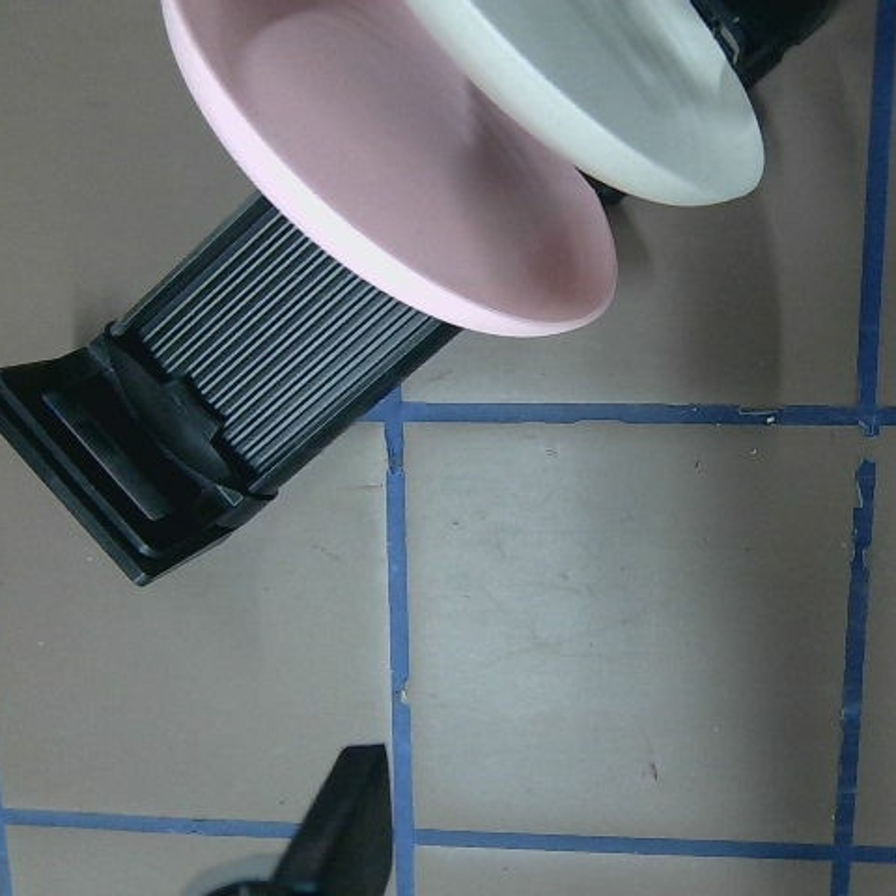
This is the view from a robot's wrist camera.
Q1. fingertips—the plate near (348, 116) distance? Tell me briefly.
A1. About 0.262 m straight-line.

